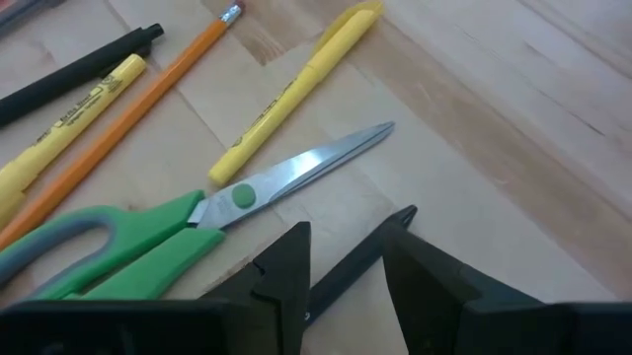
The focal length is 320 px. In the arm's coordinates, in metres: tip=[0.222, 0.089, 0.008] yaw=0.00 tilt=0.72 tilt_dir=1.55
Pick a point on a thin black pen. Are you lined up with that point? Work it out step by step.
Thin black pen: pixel (355, 264)
Spot straight below the gripper: (339, 248)
Offset right in the picture ≈ 0.006 m
Offset up in the picture ≈ -0.007 m
Picture right, in the arm's axes = (cos(yaw), sin(yaw)) = (cos(0.00), sin(0.00)) = (1.000, 0.000)
Picture up, in the arm's axes = (-sin(yaw), cos(yaw)) = (0.000, 1.000)
Move = offset right · picture right + offset up · picture up = 0.006 · (1.000, 0.000) + (-0.007) · (0.000, 1.000) = (0.006, -0.007) m
Goal = tip + move = (0.222, 0.089) + (0.006, -0.007) = (0.228, 0.082) m
Distance to move = √(0.006² + (-0.007)²) = 0.009 m
Lined up (within 0.02 m)? 0.009 < 0.02, so yes
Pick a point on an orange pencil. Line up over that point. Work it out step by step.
Orange pencil: pixel (128, 108)
Spot straight below the gripper: (339, 248)
Offset right in the picture ≈ -0.104 m
Offset up in the picture ≈ 0.067 m
Picture right, in the arm's axes = (cos(yaw), sin(yaw)) = (cos(0.00), sin(0.00)) = (1.000, 0.000)
Picture up, in the arm's axes = (-sin(yaw), cos(yaw)) = (0.000, 1.000)
Move = offset right · picture right + offset up · picture up = -0.104 · (1.000, 0.000) + 0.067 · (0.000, 1.000) = (-0.104, 0.067) m
Goal = tip + move = (0.222, 0.089) + (-0.104, 0.067) = (0.118, 0.156) m
Distance to move = √((-0.104)² + 0.067²) = 0.124 m
Lined up already (within 0.02 m)? 0.124 ≥ 0.02, so no
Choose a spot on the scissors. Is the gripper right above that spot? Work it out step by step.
Scissors: pixel (128, 247)
Spot straight below the gripper: (339, 248)
Offset right in the picture ≈ -0.086 m
Offset up in the picture ≈ -0.002 m
Picture right, in the arm's axes = (cos(yaw), sin(yaw)) = (cos(0.00), sin(0.00)) = (1.000, 0.000)
Picture up, in the arm's axes = (-sin(yaw), cos(yaw)) = (0.000, 1.000)
Move = offset right · picture right + offset up · picture up = -0.086 · (1.000, 0.000) + (-0.002) · (0.000, 1.000) = (-0.086, -0.002) m
Goal = tip + move = (0.222, 0.089) + (-0.086, -0.002) = (0.136, 0.087) m
Distance to move = √((-0.086)² + (-0.002)²) = 0.086 m
Lined up (within 0.02 m)? 0.086 ≥ 0.02, so no
